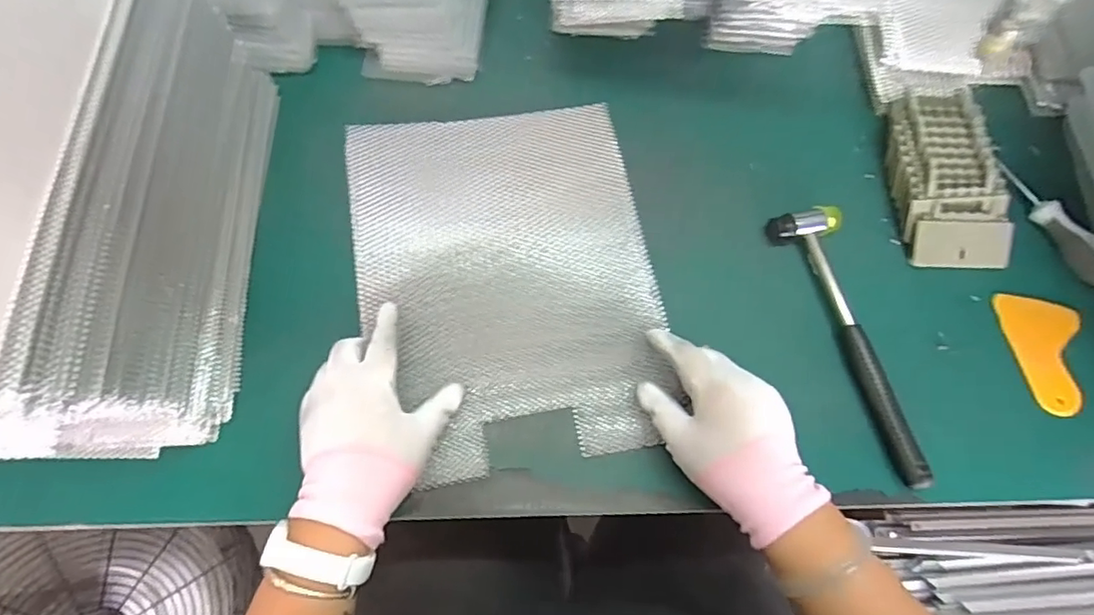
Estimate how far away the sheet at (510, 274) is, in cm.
48.5
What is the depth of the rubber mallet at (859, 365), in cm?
47.4
